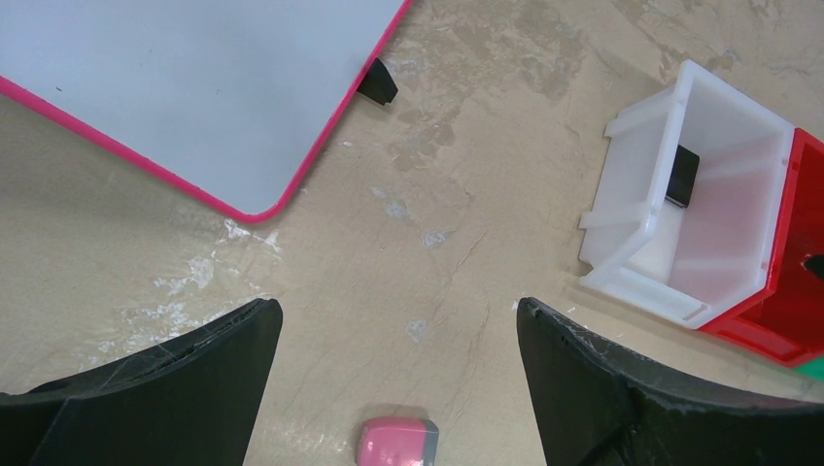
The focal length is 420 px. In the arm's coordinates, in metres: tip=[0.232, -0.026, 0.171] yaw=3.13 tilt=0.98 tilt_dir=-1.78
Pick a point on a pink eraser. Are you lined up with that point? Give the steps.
Pink eraser: pixel (398, 439)
Where the gripper would land if it went straight down: (342, 297)
Error right in the image ≈ 0.039 m
Error up in the image ≈ -0.096 m
Image right, in the arm's axes = (cos(yaw), sin(yaw)) = (cos(3.13), sin(3.13)) = (-1.000, 0.012)
Image up, in the arm's axes = (-sin(yaw), cos(yaw)) = (-0.012, -1.000)
Move = error right × image right + error up × image up = 0.039 × (-1.000, 0.012) + (-0.096) × (-0.012, -1.000) = (-0.038, 0.096) m
Target = tip + move = (0.232, -0.026) + (-0.038, 0.096) = (0.194, 0.070) m
Distance to move = √((-0.038)² + 0.096²) = 0.103 m
Lined up (within 0.02 m)? 0.103 ≥ 0.02, so no
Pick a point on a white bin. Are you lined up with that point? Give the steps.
White bin: pixel (679, 259)
Where the gripper would land if it went straight down: (342, 297)
Error right in the image ≈ 0.308 m
Error up in the image ≈ 0.035 m
Image right, in the arm's axes = (cos(yaw), sin(yaw)) = (cos(3.13), sin(3.13)) = (-1.000, 0.012)
Image up, in the arm's axes = (-sin(yaw), cos(yaw)) = (-0.012, -1.000)
Move = error right × image right + error up × image up = 0.308 × (-1.000, 0.012) + 0.035 × (-0.012, -1.000) = (-0.308, -0.031) m
Target = tip + move = (0.232, -0.026) + (-0.308, -0.031) = (-0.076, -0.057) m
Distance to move = √((-0.308)² + (-0.031)²) = 0.310 m
Lined up (within 0.02 m)? 0.310 ≥ 0.02, so no
